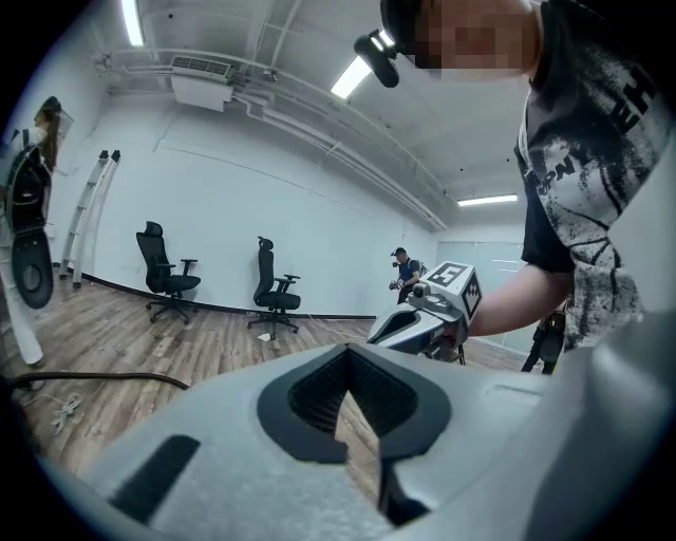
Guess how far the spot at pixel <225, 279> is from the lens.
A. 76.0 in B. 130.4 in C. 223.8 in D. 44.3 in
A
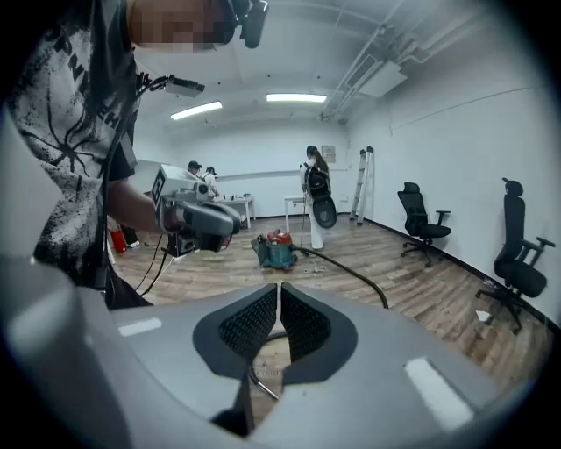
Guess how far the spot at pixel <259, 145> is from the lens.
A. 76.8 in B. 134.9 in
B
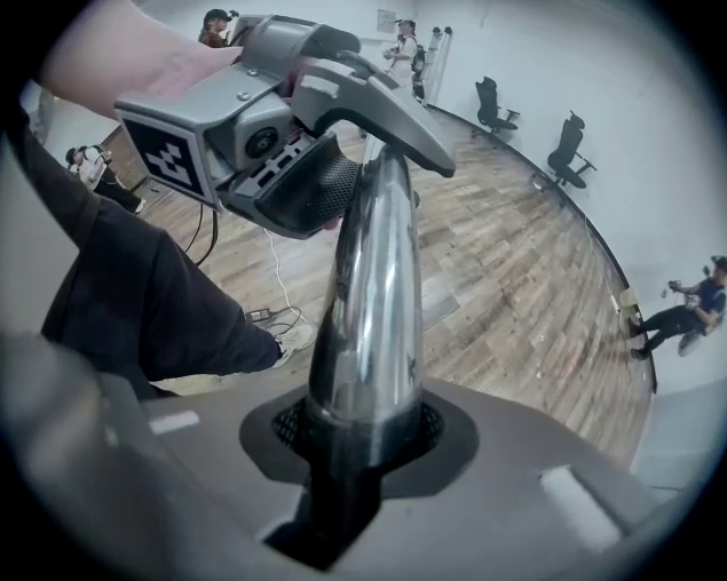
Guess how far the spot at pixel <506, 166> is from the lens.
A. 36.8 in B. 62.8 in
B
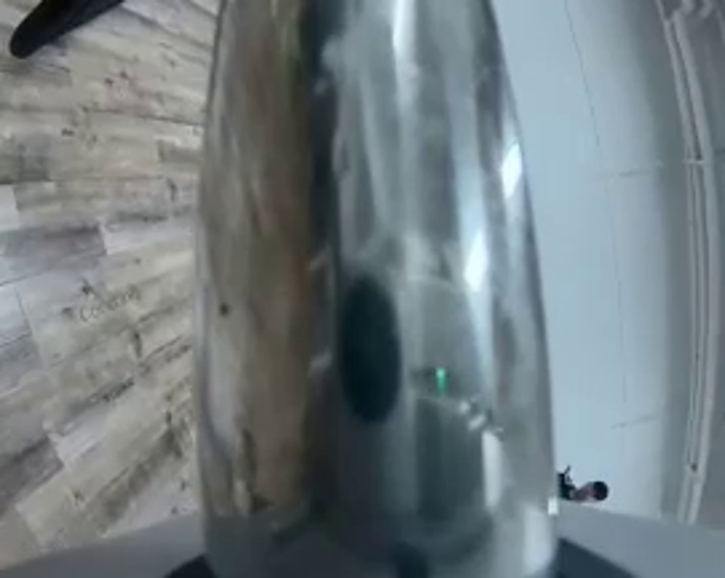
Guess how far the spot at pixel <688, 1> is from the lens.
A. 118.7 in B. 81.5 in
B
